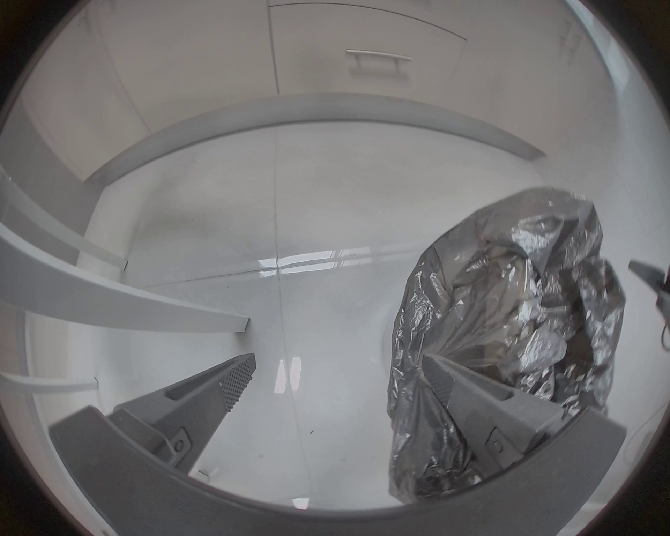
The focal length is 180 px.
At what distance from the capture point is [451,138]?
503mm

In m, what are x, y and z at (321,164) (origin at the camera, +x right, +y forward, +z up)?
(-0.032, 0.395, 0.249)

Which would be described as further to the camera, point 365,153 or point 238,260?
point 365,153

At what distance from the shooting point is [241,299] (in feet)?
0.934

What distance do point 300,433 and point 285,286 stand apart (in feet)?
0.797

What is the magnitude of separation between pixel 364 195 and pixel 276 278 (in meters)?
0.248

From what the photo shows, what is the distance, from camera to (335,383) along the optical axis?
0.253 meters

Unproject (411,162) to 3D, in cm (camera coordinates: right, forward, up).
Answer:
(20.7, 42.4, 28.8)

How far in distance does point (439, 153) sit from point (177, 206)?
747mm

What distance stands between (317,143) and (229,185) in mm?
251

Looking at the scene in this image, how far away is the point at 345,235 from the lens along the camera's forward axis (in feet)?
1.105

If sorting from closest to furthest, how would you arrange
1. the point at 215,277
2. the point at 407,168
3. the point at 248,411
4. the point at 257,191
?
the point at 248,411 < the point at 215,277 < the point at 257,191 < the point at 407,168

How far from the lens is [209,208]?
1.118ft

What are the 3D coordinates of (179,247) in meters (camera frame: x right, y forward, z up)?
(-0.327, 0.307, 0.045)

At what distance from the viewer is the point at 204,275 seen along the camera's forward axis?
29.3cm

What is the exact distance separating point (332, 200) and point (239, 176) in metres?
0.237

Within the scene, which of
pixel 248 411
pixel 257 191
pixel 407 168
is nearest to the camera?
pixel 248 411

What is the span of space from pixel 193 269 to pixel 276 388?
0.265m

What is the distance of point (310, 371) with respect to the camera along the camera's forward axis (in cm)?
25.6

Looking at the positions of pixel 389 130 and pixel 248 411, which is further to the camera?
pixel 389 130

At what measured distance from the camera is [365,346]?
27.5 centimetres

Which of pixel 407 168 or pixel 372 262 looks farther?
pixel 407 168

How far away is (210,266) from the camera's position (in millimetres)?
300
